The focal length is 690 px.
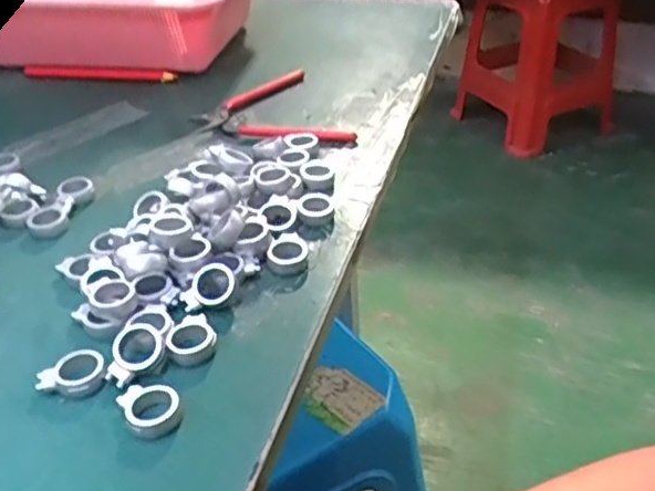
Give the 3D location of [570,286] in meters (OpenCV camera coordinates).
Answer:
(0.544, 0.093, 1.538)

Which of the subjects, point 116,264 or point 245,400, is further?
point 116,264

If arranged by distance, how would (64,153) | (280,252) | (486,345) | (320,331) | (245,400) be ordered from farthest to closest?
(486,345)
(64,153)
(280,252)
(320,331)
(245,400)

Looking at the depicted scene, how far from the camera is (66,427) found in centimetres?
34.2

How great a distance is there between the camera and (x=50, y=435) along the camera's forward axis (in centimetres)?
33.9

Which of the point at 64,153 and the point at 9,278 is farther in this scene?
the point at 64,153

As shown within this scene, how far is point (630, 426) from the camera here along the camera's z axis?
1.212 meters

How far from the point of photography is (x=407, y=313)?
1436 mm

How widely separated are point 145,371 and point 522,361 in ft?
3.593

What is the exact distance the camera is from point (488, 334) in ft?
4.577

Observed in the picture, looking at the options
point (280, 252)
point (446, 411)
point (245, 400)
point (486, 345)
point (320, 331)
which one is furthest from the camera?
point (486, 345)

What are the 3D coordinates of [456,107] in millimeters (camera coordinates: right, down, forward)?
(384, -410, 2051)

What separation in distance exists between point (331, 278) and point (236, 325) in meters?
0.066

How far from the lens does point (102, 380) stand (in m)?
0.359

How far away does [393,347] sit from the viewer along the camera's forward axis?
4.484 feet

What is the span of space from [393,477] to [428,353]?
0.662 m

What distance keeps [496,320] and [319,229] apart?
1.042 m

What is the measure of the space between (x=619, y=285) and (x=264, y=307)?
1323 mm

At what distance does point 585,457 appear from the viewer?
3.879 ft

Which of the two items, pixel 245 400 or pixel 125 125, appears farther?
pixel 125 125

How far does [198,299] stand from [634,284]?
1.363m

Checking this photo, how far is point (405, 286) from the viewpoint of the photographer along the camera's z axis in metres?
1.477

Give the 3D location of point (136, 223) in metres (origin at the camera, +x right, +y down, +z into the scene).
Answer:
(-0.123, -0.014, 0.449)
